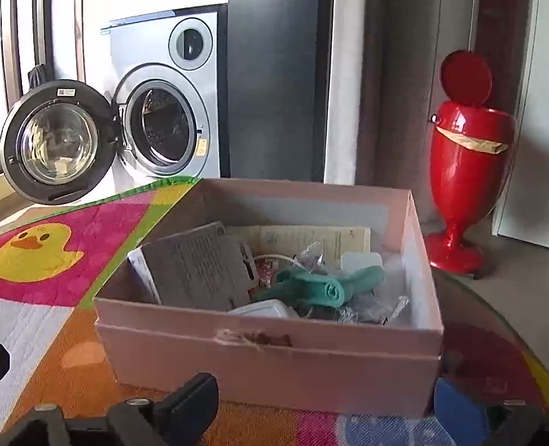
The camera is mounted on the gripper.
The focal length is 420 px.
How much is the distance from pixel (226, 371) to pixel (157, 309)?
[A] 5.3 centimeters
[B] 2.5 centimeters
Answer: [A] 5.3 centimeters
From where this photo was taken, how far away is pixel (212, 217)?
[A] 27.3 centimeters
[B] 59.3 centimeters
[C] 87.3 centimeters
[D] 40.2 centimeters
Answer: [D] 40.2 centimeters
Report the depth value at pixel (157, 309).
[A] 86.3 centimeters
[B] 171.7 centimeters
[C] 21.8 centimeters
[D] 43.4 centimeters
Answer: [C] 21.8 centimeters
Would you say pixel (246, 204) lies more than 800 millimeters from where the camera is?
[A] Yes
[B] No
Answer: [B] No
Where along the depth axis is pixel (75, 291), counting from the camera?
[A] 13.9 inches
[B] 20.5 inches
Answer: [A] 13.9 inches
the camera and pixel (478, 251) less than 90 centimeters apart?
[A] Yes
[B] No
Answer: [B] No
